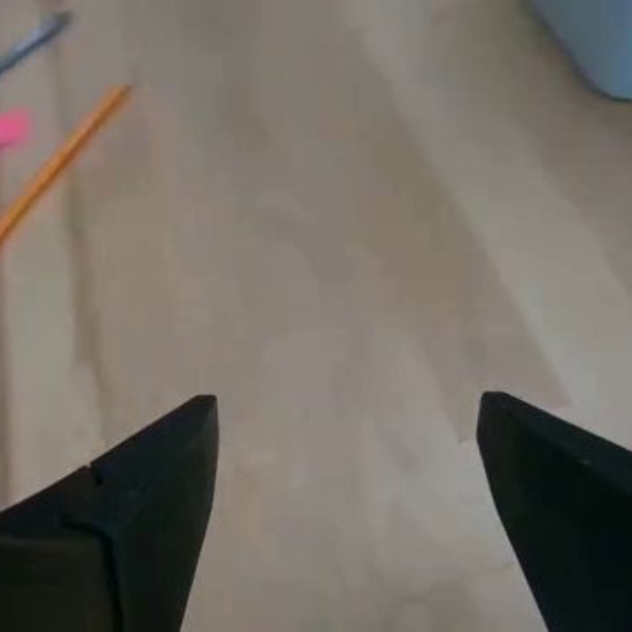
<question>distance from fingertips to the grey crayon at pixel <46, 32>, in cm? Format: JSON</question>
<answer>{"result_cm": 40.9}</answer>
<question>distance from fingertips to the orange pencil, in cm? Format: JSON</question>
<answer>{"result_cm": 27.7}</answer>
